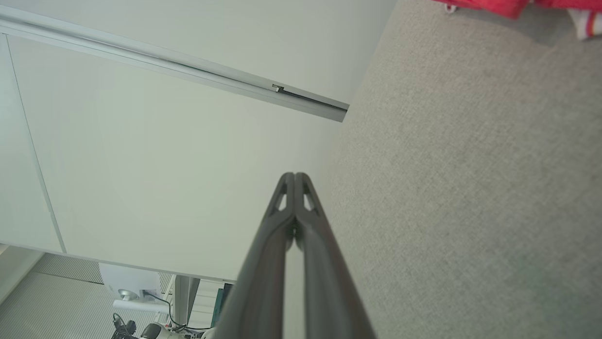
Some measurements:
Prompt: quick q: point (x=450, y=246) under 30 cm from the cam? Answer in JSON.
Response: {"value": true}

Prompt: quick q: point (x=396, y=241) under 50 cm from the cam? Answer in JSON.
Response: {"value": true}

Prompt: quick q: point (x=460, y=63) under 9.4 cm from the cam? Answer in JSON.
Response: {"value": false}

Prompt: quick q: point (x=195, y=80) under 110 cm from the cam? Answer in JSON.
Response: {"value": true}

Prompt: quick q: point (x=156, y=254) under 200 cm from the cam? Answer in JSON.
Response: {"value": true}

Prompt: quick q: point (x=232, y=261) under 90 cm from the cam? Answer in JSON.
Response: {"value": false}

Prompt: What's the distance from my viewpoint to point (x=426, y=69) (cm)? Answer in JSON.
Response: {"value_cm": 23.1}

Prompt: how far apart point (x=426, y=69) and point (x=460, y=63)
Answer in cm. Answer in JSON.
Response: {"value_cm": 4.2}

